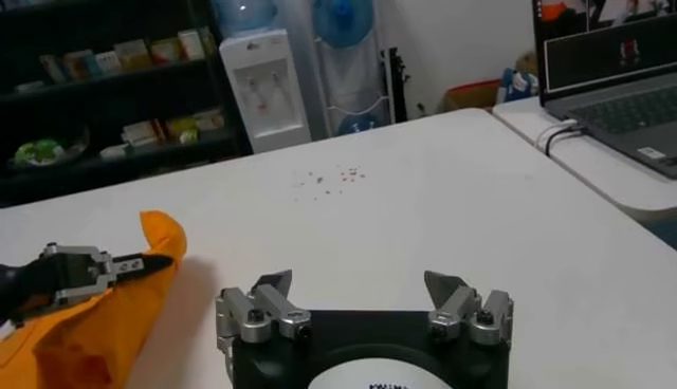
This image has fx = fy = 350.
Q1. Is pixel (299,19) nearer the camera than pixel (641,66), or is it the reverse?
A1. pixel (641,66)

Q2. What's the camera's distance to pixel (189,110)? Round it.
A2. 6 feet

Q3. how much deeper in the frame is pixel (205,54) than pixel (603,278)
Round it.
A3. 4 feet

Q4. Which is nearer to the camera, would you say: pixel (25,48) or pixel (617,311)?
A4. pixel (617,311)

